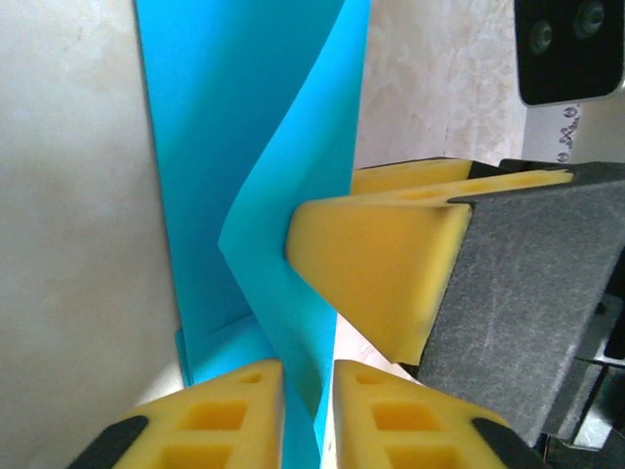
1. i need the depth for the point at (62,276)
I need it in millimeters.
72 mm.
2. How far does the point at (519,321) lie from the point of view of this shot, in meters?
0.07 m.
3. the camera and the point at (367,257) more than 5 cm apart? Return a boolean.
true
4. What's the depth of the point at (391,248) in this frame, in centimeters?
Maybe 8 cm.
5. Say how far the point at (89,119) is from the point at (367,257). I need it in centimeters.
Around 6 cm.
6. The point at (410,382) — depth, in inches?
It's about 3 in away.
